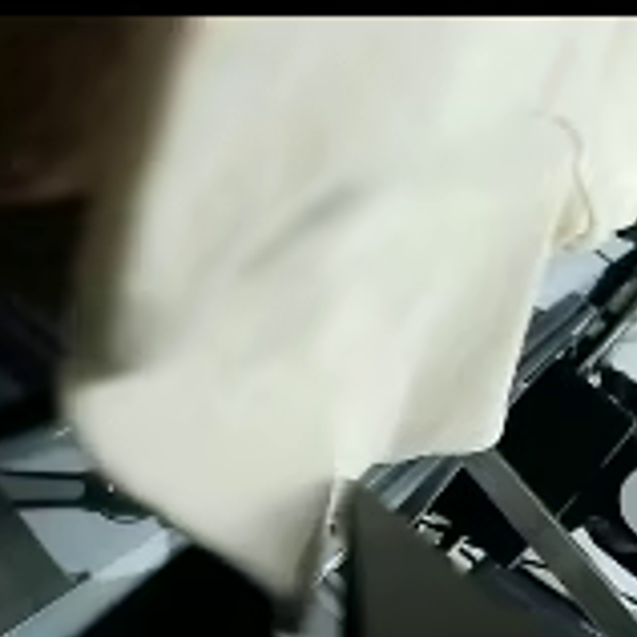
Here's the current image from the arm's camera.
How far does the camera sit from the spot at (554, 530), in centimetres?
46.6cm
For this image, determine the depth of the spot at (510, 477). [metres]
0.483m
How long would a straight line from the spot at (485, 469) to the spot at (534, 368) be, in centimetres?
14.8cm
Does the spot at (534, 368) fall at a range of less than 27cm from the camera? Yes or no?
no
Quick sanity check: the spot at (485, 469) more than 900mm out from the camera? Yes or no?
no
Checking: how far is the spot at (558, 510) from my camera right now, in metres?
0.638m
